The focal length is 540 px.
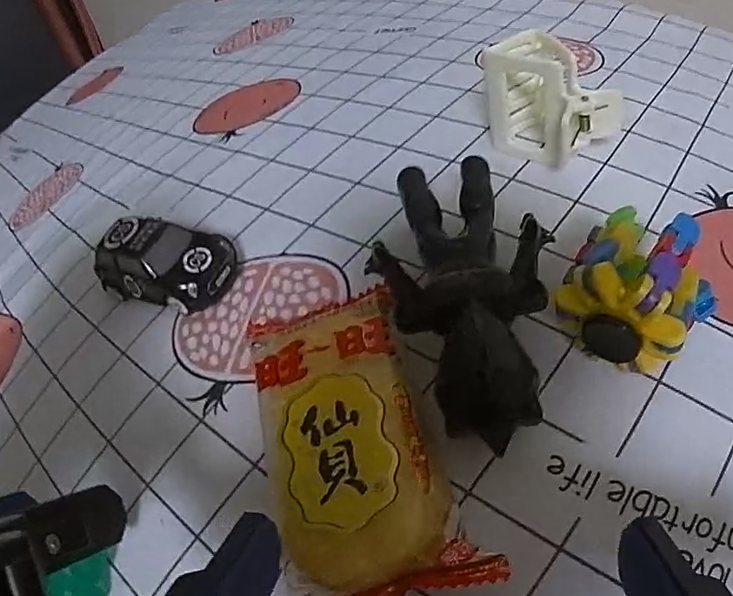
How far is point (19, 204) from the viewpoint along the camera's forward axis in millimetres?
348

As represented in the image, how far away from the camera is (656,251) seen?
127 millimetres

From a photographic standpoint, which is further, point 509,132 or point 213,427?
point 509,132

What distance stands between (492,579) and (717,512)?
0.065m

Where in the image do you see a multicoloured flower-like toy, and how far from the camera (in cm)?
[636, 292], 11.9 cm

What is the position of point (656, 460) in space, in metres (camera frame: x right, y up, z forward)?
(0.078, -0.043, 0.124)

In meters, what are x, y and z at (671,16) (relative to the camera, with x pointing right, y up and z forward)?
(0.195, 0.202, 0.285)

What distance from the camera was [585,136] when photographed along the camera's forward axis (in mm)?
189

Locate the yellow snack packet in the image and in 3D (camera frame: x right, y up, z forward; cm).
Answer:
(349, 440), at (-0.4, -3.4, 12.4)

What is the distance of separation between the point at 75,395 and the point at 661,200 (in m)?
0.249

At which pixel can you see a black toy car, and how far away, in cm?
[166, 262], 19.9 cm

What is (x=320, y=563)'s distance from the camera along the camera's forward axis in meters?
0.109

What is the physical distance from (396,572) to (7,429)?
0.196 meters

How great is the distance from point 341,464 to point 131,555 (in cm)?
8.7

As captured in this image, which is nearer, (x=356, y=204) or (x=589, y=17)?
(x=356, y=204)

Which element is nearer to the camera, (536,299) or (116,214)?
(536,299)

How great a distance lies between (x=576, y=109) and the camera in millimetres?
178

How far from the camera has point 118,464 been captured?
6.71 inches

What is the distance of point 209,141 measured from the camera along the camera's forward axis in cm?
29.9

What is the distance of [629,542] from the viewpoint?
0.288ft
